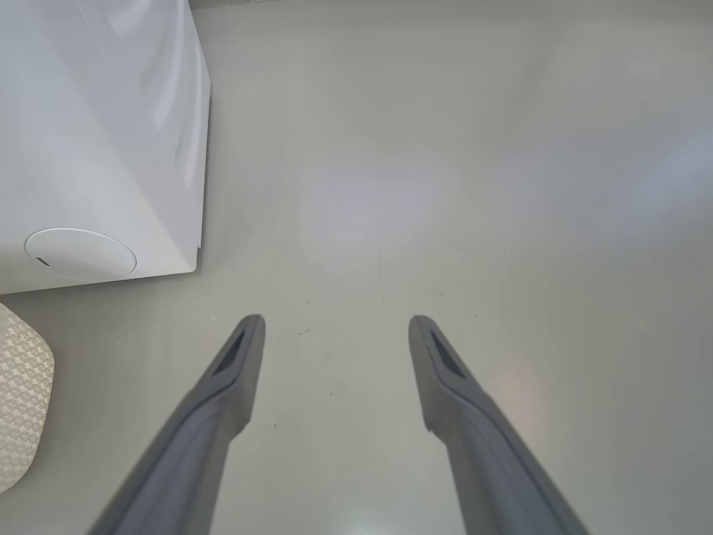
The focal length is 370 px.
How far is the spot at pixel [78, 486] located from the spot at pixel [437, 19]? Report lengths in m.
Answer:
Around 1.02 m
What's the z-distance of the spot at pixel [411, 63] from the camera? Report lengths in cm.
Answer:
Around 72 cm
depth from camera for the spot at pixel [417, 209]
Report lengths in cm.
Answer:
Around 53 cm
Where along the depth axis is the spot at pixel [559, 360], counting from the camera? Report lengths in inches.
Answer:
Around 17 in
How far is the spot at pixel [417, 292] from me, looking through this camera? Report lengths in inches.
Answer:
Around 18 in
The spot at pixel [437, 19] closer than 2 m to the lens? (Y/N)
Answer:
Y
